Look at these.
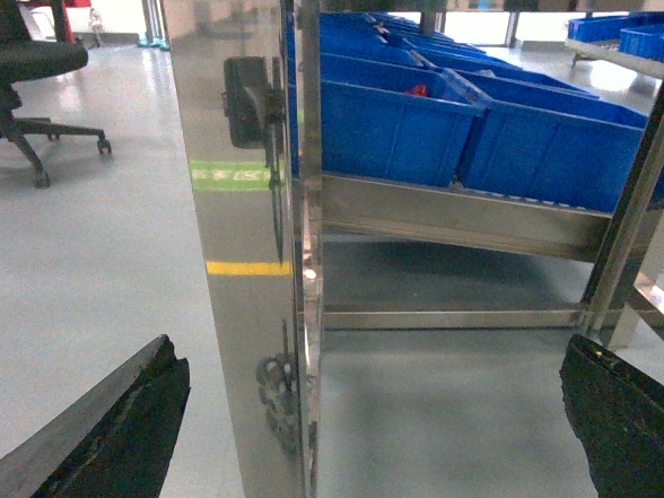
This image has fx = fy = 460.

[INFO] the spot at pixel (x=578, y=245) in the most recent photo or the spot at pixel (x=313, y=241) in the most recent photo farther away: the spot at pixel (x=578, y=245) in the most recent photo
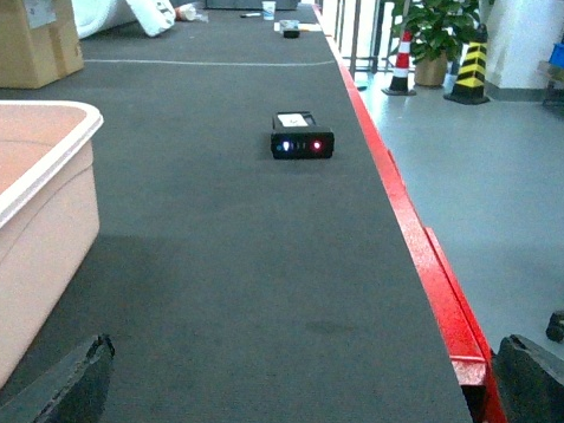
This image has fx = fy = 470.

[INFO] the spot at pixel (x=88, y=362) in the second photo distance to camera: 8.8 centimeters
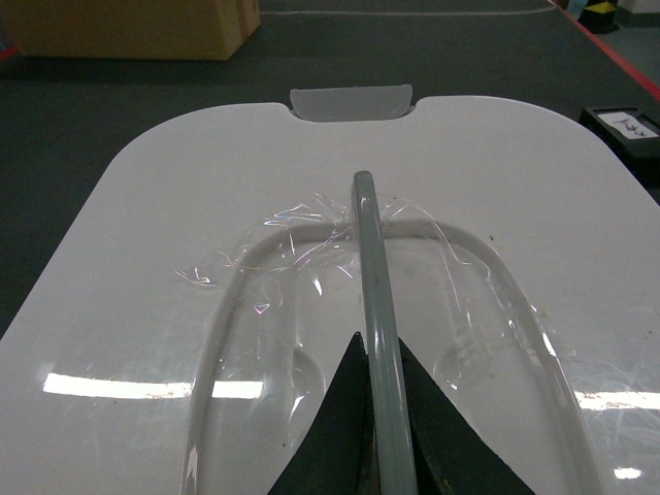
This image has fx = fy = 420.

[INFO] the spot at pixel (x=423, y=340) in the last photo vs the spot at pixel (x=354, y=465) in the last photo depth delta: 6.3 centimeters
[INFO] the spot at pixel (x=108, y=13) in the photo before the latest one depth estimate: 182.1 centimeters
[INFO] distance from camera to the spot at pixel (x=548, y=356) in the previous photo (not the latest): 8.9 centimeters
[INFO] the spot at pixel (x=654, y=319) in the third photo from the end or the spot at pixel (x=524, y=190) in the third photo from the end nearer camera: the spot at pixel (x=654, y=319) in the third photo from the end
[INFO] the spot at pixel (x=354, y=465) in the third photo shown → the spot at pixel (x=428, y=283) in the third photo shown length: 8.5 centimeters
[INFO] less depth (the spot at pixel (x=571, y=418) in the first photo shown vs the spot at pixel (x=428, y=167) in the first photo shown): the spot at pixel (x=571, y=418) in the first photo shown
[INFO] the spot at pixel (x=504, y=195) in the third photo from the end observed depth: 89.2 centimeters
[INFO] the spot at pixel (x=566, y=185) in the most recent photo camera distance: 17.3 centimeters
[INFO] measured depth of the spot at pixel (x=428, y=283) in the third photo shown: 13.8 centimeters
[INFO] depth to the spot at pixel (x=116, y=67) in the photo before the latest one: 138.2 centimeters
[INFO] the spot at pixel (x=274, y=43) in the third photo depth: 97.4 centimeters
